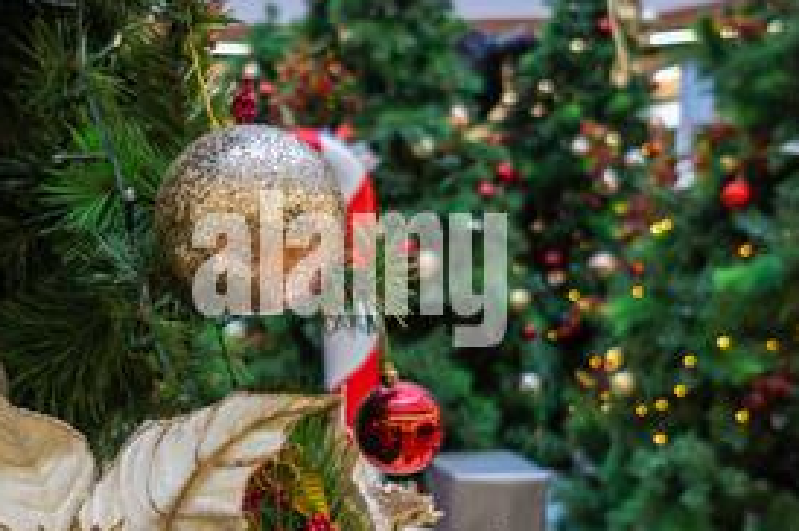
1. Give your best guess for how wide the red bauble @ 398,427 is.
Approximately 56 millimeters
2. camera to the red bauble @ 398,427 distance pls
Approximately 985 millimeters
